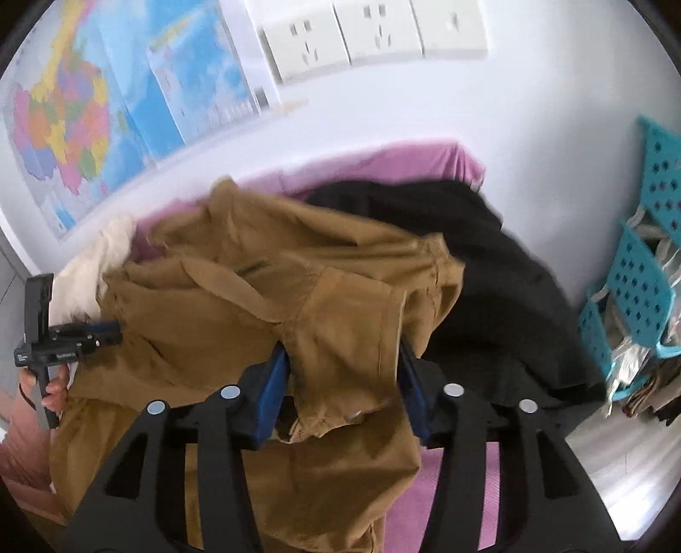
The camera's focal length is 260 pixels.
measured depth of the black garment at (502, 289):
6.1 inches
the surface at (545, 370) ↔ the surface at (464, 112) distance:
11.9 inches
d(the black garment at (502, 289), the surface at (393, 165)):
8.7 inches
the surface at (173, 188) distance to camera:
15.0 inches
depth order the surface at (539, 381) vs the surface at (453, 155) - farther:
The surface at (453, 155)
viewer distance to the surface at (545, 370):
4.7 inches
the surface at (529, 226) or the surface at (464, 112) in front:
The surface at (464, 112)
